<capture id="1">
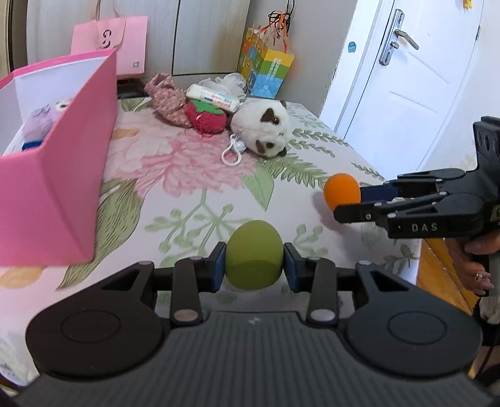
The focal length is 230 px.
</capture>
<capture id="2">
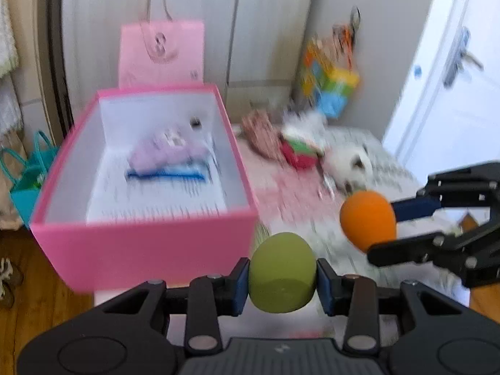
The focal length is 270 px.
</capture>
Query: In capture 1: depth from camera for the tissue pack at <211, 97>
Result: 32.7 centimeters.
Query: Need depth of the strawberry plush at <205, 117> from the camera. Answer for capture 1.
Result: 31.3 centimeters.
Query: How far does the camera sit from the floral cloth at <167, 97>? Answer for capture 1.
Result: 31.5 centimeters.
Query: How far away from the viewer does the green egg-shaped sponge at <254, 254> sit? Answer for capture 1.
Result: 13.3 centimeters.
